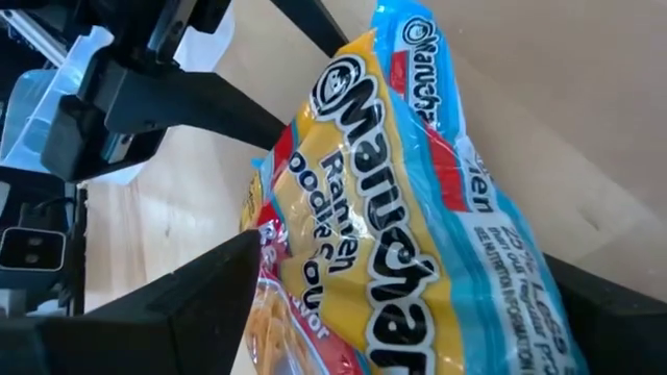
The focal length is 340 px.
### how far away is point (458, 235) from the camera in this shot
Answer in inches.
Around 2.7 inches.

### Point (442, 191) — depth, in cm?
Around 7.3 centimetres.

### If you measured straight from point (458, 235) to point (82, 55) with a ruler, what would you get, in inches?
Around 9.8 inches.

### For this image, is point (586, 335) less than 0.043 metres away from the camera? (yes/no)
No.

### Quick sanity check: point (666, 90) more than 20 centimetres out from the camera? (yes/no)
No.

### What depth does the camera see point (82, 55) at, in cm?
Around 21.0 centimetres.

